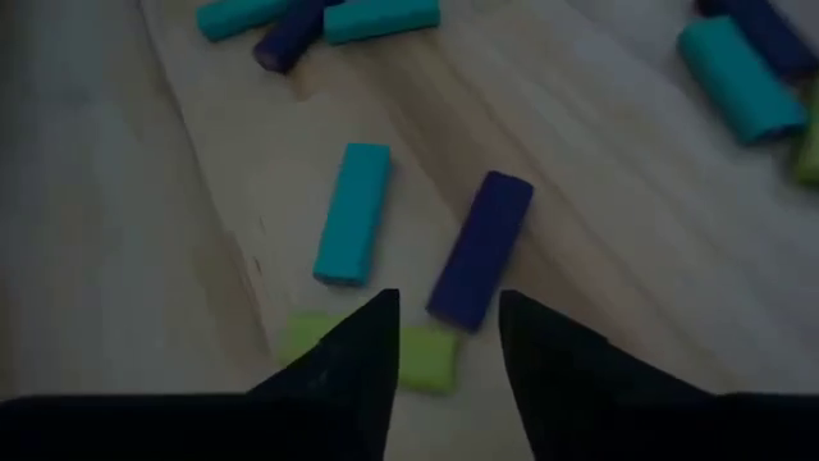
tcp to the yellow-green block located at [429, 355] along the approach axis, how far
[mm] Digits only. -> 48
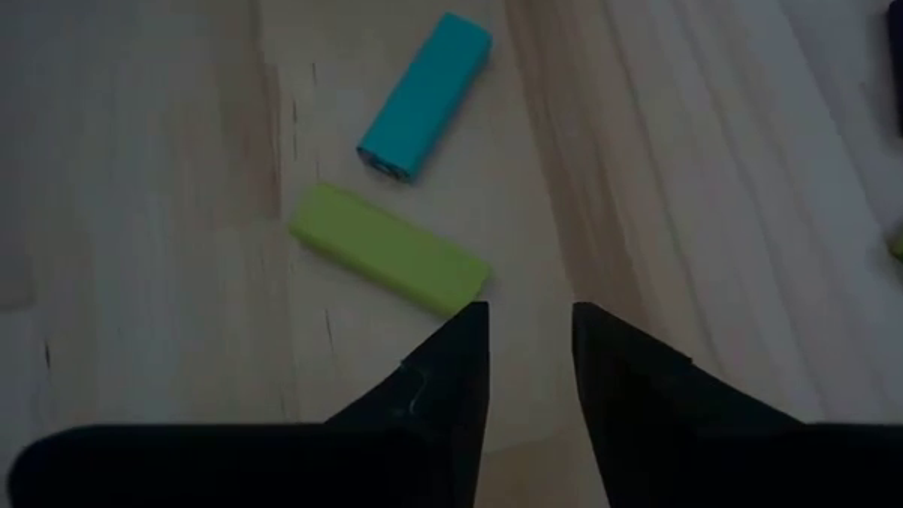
tcp to the yellow-green block located at [388, 247] along the approach axis, how far
[mm] Digits only. -> 73
